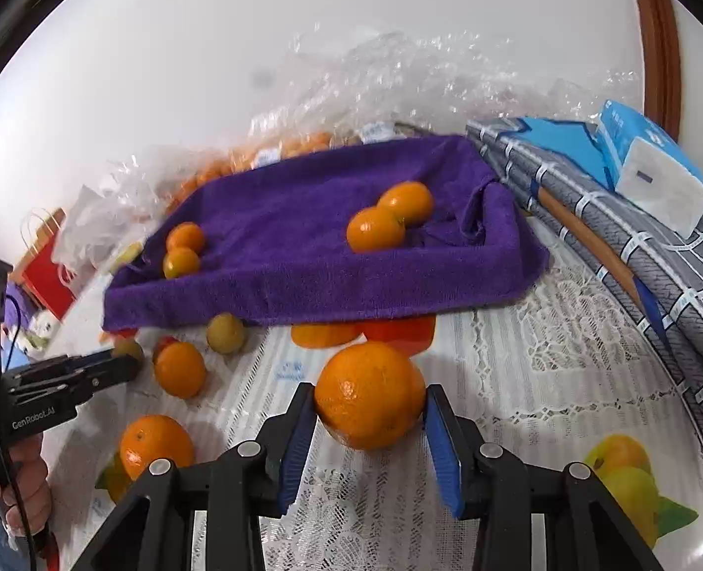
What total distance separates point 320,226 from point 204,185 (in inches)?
8.49

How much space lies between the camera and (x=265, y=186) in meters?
0.336

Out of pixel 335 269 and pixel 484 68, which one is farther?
pixel 484 68

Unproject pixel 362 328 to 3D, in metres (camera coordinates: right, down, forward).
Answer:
(0.006, 0.024, 0.166)

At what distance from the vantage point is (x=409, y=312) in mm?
156

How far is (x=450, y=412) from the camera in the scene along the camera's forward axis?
0.090 metres

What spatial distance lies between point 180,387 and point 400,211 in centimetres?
17.8

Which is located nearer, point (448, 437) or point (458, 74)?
point (448, 437)

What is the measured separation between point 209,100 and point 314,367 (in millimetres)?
526

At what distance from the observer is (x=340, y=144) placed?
0.357 metres

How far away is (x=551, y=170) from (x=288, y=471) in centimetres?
22.1

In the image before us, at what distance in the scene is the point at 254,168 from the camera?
33.9 cm

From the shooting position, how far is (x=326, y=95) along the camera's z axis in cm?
38.8

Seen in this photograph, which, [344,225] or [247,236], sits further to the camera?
[247,236]

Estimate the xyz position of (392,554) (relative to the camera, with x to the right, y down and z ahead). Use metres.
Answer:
(0.013, 0.097, 0.078)

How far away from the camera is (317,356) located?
0.160 metres

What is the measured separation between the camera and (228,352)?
0.556 feet

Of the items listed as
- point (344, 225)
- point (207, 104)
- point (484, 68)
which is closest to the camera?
point (344, 225)

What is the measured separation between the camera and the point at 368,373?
97 mm

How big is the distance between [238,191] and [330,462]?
1.061 feet

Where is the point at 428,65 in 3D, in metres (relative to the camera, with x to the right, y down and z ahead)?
(0.099, -0.310, 0.334)

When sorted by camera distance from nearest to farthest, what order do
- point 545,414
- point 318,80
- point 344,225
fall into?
point 545,414 → point 344,225 → point 318,80

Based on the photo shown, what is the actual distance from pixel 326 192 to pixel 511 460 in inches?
11.04
